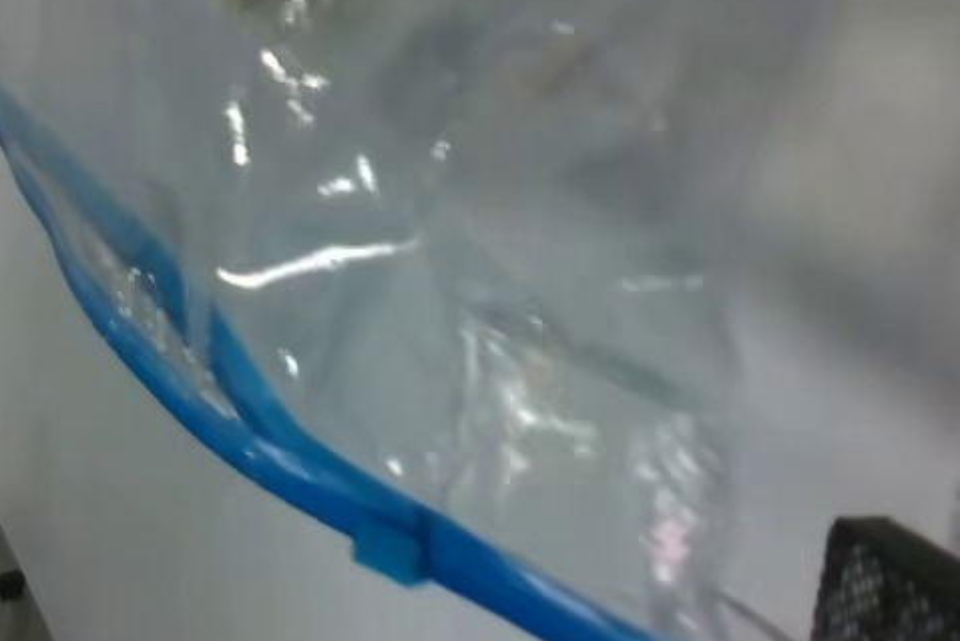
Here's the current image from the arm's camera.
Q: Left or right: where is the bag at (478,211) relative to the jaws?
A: right
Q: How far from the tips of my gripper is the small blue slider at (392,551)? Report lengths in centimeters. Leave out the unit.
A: 4.3
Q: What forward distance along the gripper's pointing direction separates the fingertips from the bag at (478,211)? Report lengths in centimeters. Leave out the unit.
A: 11.4
